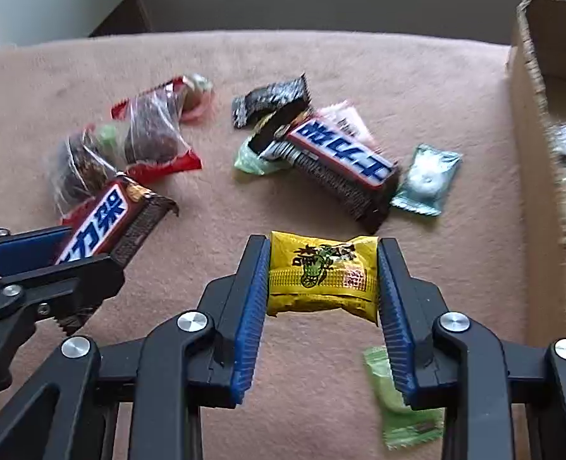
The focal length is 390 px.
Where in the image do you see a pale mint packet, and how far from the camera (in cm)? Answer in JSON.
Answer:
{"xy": [426, 179], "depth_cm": 19.5}

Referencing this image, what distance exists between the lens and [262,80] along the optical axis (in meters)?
0.261

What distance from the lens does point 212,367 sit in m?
0.079

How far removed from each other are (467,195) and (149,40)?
301mm

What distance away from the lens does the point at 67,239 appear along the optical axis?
0.521 feet

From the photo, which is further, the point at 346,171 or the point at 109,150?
the point at 109,150

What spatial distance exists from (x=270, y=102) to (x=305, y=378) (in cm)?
16.4

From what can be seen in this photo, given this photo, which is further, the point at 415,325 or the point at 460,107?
the point at 460,107

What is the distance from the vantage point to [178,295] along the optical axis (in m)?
0.193

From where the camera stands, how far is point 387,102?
0.232m

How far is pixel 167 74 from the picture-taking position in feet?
0.929

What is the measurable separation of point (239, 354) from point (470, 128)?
19.8cm

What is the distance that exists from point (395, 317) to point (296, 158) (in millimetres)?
122

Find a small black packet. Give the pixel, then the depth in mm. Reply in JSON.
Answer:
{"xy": [268, 99], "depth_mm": 238}

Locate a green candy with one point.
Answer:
(403,406)

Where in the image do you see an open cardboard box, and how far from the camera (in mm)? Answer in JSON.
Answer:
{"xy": [538, 153], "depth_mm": 144}

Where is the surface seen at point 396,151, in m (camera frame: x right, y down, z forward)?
(0.065, -0.044, 0.213)

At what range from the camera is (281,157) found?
20.0 cm

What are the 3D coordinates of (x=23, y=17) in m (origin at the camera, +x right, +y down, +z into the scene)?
(-0.434, -0.308, 0.456)

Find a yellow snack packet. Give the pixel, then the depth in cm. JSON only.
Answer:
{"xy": [322, 271], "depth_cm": 11.6}

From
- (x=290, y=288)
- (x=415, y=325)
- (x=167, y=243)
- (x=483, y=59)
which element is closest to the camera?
(x=415, y=325)

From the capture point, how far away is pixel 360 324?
172mm
